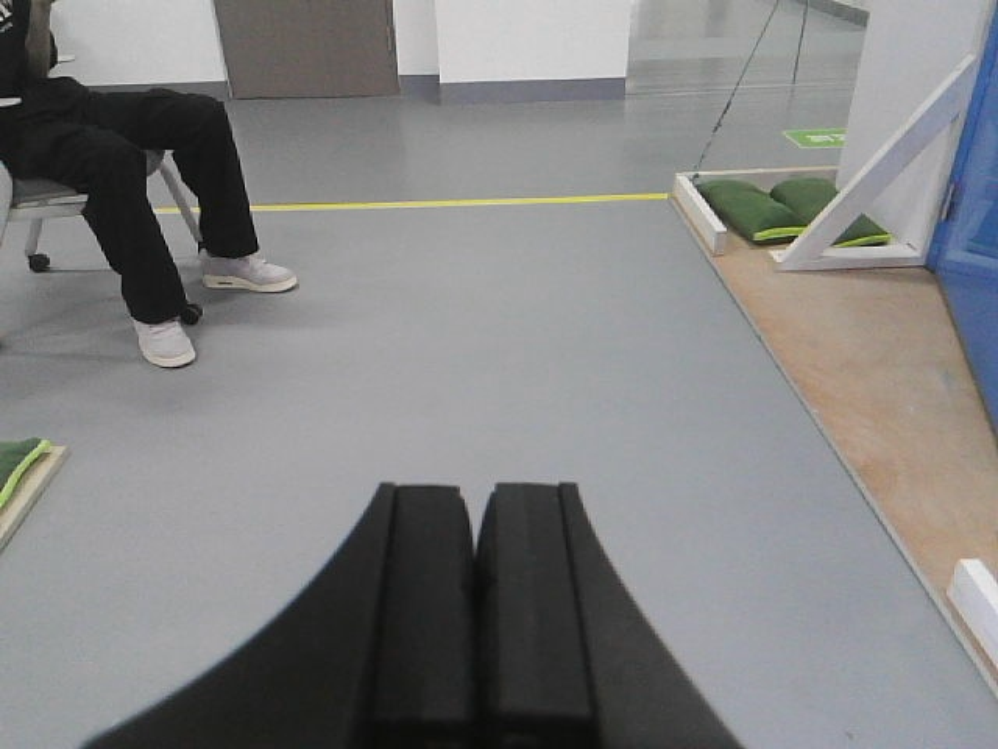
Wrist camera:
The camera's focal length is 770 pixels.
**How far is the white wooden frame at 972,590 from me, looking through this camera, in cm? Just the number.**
111

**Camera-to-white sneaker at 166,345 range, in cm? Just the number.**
188

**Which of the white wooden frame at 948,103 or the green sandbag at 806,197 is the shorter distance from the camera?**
white wooden frame

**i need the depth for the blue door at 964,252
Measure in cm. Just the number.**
193

